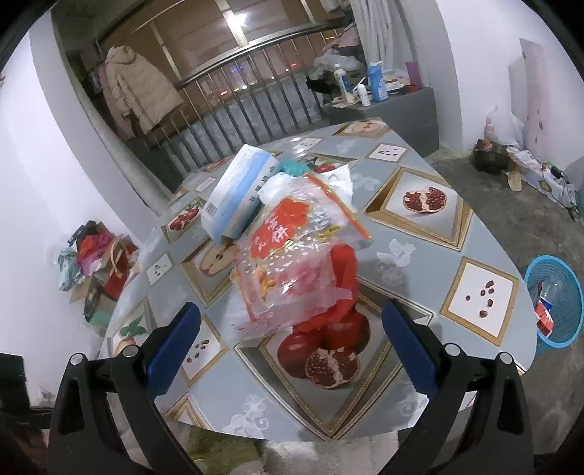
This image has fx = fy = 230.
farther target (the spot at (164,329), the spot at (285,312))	spot at (285,312)
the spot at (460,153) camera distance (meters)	0.988
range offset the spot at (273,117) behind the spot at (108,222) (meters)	1.063
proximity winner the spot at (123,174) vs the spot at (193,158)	spot at (123,174)
